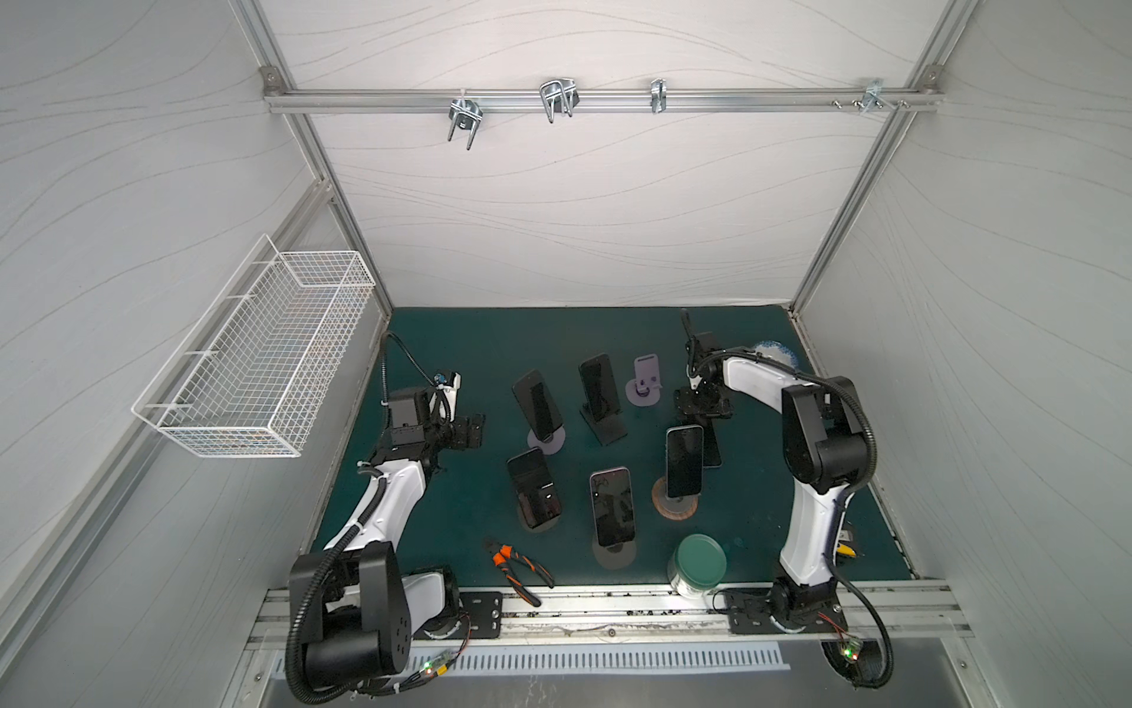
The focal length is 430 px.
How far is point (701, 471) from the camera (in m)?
0.818
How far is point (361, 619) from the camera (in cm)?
41.9
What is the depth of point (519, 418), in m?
0.891
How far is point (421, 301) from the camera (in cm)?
126.0
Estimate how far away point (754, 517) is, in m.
0.866
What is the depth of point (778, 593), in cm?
67.9
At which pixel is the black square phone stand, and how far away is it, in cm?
(608, 425), 99.3 cm
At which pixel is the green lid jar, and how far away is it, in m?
(698, 560), 0.714 m
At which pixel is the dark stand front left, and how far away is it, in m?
(549, 524), 0.826 m
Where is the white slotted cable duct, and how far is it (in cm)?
(720, 656), 72.1 cm
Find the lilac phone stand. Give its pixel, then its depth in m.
(644, 390), 1.007 m
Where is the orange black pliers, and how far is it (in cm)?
(503, 554), 81.1 cm
